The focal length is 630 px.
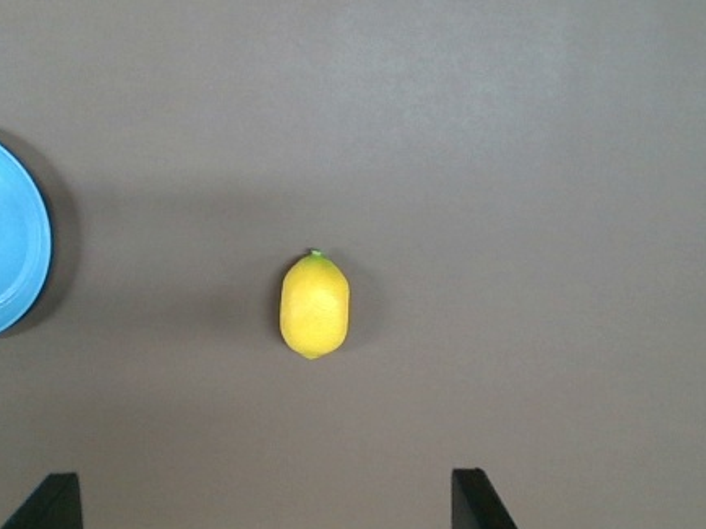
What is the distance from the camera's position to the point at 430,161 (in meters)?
0.55

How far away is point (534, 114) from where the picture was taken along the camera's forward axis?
1.800 ft

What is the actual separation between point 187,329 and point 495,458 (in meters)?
0.31

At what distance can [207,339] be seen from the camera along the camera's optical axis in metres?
0.57

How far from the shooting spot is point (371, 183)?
55.3cm

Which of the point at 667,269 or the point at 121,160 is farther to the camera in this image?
the point at 667,269

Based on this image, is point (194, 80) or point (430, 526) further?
point (430, 526)

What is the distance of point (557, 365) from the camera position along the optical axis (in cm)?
59.5

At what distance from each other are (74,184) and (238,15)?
0.20 metres

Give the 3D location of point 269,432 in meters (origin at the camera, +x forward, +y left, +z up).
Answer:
(0.593, 0.079, -0.158)

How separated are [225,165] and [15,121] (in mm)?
186

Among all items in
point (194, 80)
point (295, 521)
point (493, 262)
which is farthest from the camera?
point (295, 521)

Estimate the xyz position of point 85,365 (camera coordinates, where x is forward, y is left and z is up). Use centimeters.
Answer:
(56.9, 24.8, -9.4)

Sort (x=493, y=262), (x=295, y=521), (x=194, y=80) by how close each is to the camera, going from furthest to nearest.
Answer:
(x=295, y=521)
(x=493, y=262)
(x=194, y=80)

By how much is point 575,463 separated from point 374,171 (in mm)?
337

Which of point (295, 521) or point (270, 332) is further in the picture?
point (295, 521)

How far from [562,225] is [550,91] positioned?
0.12m

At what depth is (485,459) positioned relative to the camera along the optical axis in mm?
610

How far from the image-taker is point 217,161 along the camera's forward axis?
1.774ft

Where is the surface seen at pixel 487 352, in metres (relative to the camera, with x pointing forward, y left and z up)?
(0.589, -0.122, -0.080)

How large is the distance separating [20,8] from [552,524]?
2.221 ft

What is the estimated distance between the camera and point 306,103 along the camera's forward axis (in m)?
0.54

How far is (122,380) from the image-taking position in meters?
0.57
